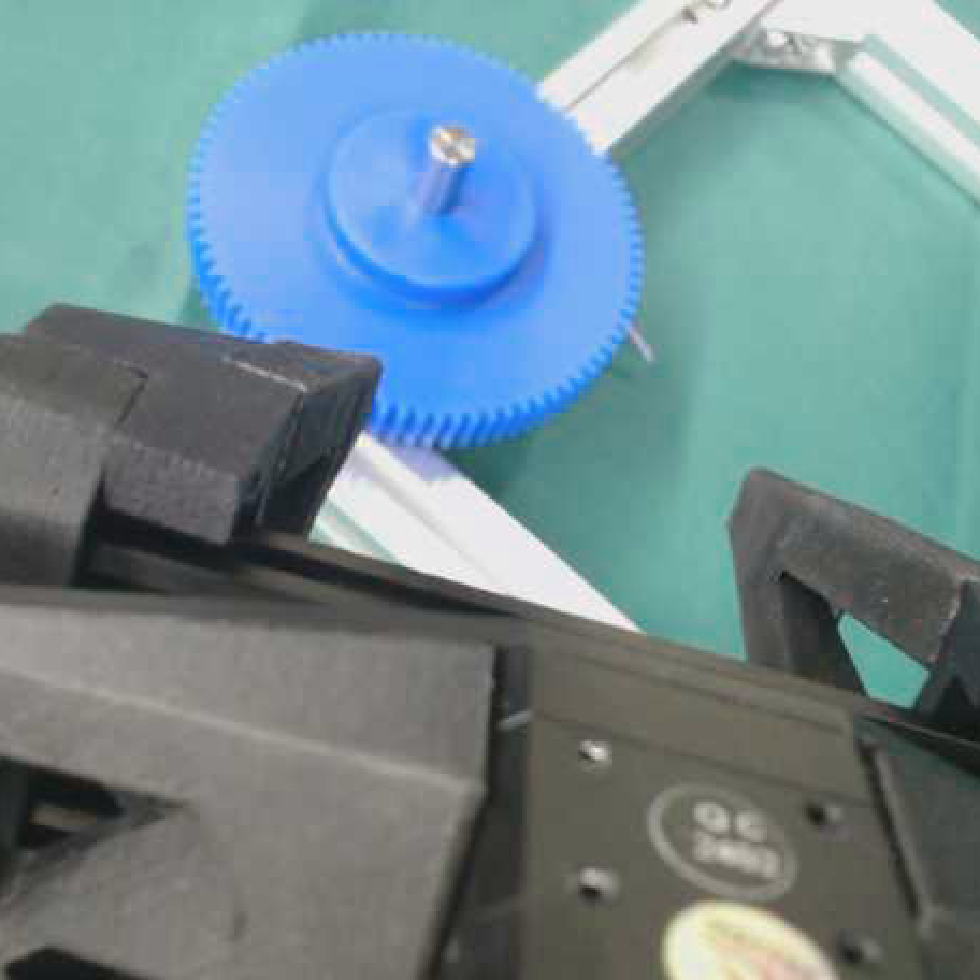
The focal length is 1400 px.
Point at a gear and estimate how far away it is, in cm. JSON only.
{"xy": [415, 237], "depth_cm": 33.9}
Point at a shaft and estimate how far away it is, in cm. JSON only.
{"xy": [443, 164], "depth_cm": 32.9}
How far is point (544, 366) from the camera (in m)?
0.356
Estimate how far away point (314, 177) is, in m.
0.347
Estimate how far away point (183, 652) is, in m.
0.096
